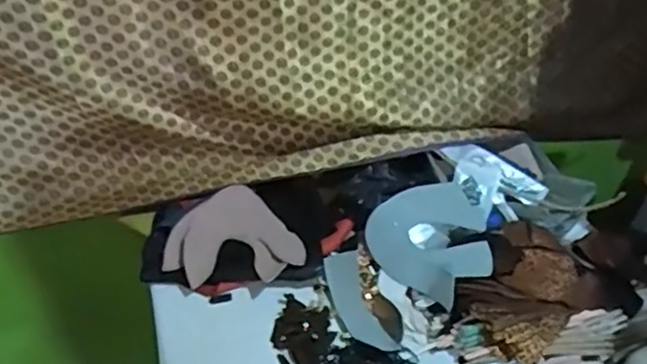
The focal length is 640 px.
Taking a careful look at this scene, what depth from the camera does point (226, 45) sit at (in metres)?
0.891

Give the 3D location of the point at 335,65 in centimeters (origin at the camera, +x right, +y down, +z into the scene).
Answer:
(1.8, -17.3, 95.2)

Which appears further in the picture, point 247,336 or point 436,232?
point 436,232

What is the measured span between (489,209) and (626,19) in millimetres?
378

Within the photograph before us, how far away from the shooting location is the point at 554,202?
96.5 cm

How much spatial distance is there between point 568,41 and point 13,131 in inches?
33.81

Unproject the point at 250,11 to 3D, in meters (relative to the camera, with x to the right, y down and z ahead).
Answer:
(-0.098, -0.231, 0.869)

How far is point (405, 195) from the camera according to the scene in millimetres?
933

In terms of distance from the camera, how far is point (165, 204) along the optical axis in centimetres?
97.3

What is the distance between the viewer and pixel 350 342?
2.734 feet

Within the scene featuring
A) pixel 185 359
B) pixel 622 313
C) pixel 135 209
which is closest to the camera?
pixel 185 359

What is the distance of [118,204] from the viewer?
96.9cm

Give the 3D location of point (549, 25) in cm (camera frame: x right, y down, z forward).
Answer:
(35.3, -24.4, 100.3)

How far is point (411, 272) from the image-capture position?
0.897 m

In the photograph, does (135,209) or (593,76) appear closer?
(135,209)

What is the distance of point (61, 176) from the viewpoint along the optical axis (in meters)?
0.994

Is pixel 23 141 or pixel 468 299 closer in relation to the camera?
pixel 468 299

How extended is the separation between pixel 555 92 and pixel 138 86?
67.4cm

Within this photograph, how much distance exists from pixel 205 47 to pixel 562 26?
556 millimetres

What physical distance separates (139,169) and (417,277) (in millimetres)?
471

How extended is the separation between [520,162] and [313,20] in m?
0.408

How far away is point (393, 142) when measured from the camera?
1.028 metres

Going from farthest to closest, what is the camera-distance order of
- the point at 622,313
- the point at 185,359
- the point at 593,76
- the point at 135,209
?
the point at 593,76 → the point at 135,209 → the point at 622,313 → the point at 185,359
